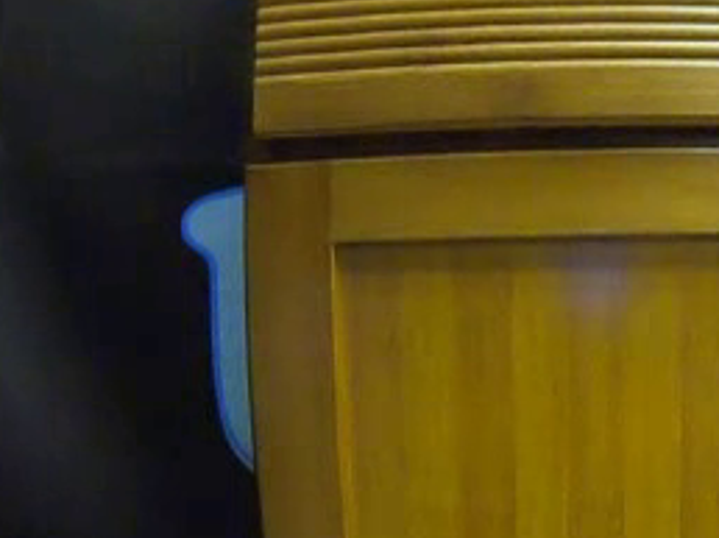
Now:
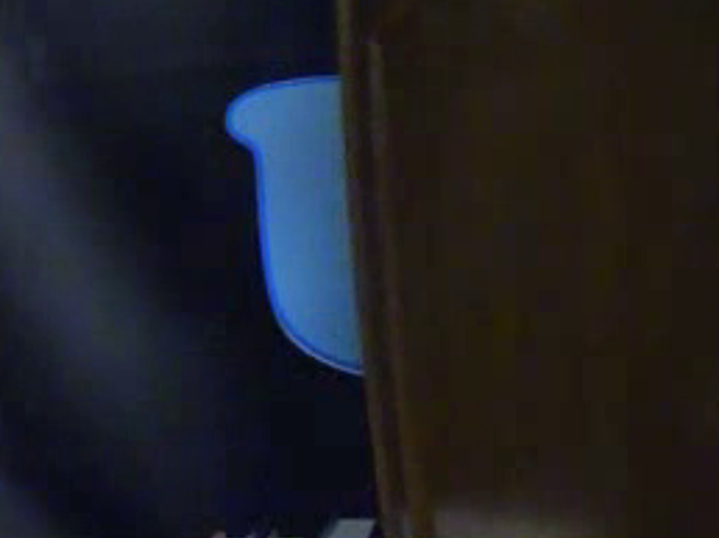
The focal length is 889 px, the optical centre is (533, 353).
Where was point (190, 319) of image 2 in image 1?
[137, 424]
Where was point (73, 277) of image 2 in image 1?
[22, 372]
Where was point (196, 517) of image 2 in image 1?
out of view
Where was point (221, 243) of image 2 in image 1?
[171, 349]
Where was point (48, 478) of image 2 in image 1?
out of view
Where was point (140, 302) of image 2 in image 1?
[88, 403]
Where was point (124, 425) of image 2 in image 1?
[68, 524]
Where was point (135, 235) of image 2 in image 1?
[84, 334]
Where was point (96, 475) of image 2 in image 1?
out of view
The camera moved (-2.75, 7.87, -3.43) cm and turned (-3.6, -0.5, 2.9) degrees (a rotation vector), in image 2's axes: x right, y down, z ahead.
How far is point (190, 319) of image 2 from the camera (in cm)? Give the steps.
In image 1: (137, 424)
Lens distortion: too large to triangulate
Depth ≈ 77.5 cm
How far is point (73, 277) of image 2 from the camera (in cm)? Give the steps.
In image 1: (22, 372)
Lens distortion: too large to triangulate
Depth ≈ 75.4 cm
